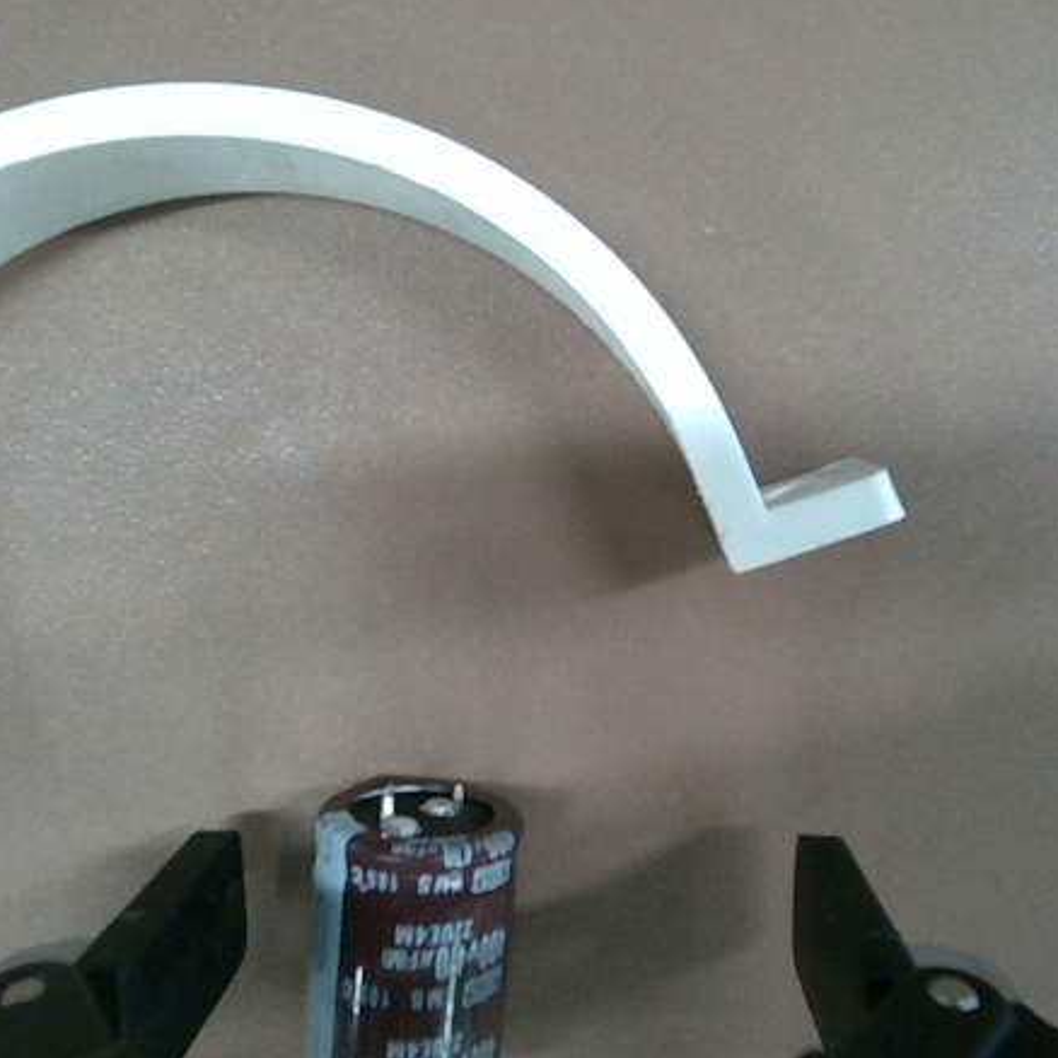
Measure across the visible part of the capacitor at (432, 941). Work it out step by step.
Actual size: about 2.7 cm
Edges: (314, 936), (507, 945)
Apparent size = sqrt((507 - 314)^2 + (945 - 936)^2) = 193 px
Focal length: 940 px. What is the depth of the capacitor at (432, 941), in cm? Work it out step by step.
Depth = focal length * actual size / apparent size = 940 * 2.7 / 193 = 13.2 cm
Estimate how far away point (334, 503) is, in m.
0.150
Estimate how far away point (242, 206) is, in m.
0.146
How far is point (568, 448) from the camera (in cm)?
15.1
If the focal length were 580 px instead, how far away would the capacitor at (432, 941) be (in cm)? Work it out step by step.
Depth = focal length * actual size / apparent size = 580 * 2.7 / 193 = 8.1 cm
